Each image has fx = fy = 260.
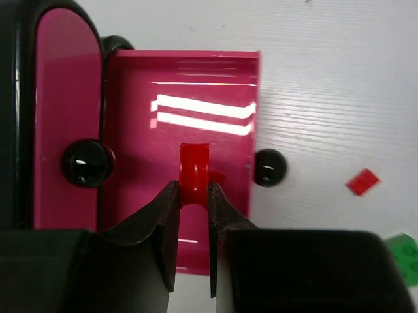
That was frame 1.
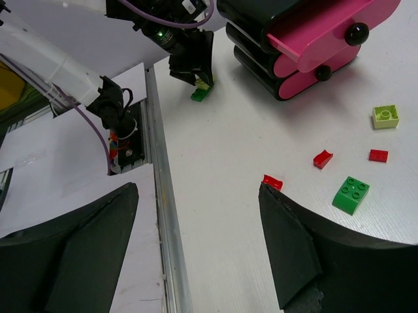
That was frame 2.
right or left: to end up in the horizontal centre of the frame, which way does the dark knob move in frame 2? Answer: left
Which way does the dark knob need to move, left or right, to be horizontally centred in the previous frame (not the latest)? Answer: right
